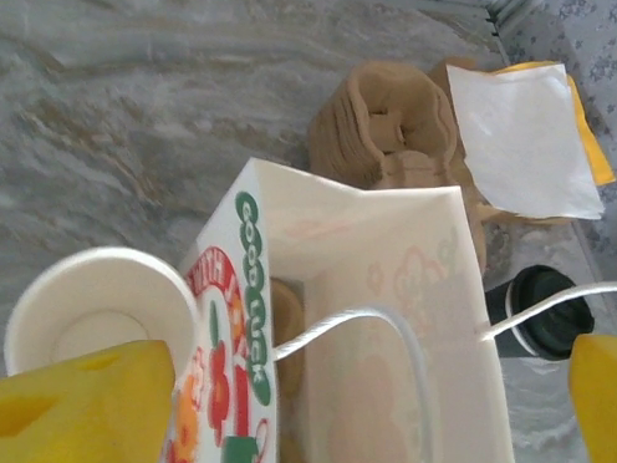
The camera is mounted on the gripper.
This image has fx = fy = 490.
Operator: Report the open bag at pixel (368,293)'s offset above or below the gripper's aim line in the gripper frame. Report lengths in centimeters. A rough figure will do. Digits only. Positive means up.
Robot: -13
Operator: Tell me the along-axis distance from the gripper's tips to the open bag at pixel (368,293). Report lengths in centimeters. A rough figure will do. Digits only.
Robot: 19
